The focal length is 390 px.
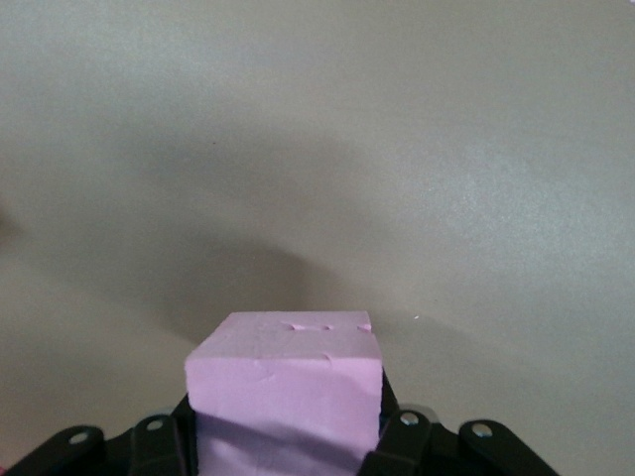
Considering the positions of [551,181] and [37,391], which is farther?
[37,391]

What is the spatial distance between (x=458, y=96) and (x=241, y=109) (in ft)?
0.399

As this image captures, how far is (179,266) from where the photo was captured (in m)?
0.241

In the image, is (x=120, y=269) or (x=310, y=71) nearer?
(x=310, y=71)

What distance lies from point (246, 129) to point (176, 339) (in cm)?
14.1

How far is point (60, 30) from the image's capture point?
0.737ft

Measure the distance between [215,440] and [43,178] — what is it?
211mm

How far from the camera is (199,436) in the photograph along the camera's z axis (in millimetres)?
125

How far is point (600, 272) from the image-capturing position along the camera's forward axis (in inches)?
8.46

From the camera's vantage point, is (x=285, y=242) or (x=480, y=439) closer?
(x=480, y=439)

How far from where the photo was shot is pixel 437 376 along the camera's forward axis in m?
0.235

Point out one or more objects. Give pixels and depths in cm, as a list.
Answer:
- pink block (284, 382): 12.0 cm

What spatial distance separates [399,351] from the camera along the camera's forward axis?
23.5 cm

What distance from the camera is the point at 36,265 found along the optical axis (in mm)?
251

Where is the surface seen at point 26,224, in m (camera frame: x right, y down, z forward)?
(-0.191, -0.010, 0.247)

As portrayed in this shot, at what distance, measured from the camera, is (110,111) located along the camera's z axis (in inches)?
9.03

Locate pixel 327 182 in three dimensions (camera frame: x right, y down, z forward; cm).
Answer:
(0.5, -3.3, 22.3)

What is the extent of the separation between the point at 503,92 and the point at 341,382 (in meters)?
0.176
